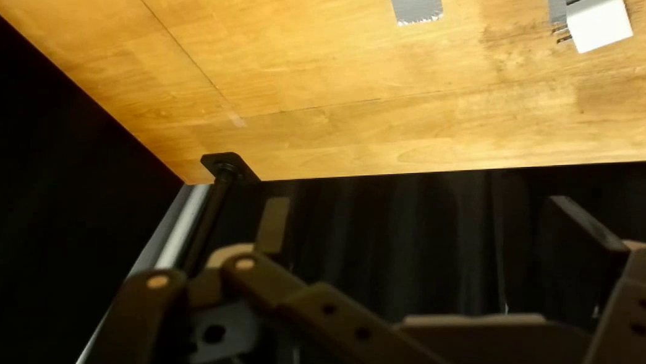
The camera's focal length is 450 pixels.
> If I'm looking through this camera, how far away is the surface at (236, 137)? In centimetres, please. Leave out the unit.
68.4
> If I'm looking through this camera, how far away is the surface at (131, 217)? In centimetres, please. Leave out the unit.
75.4
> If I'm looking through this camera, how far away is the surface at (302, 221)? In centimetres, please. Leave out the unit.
73.6
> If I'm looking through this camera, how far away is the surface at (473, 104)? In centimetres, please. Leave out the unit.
51.4
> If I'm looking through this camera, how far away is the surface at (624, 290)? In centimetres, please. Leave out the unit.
9.3
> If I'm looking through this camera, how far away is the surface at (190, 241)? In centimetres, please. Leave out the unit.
72.9
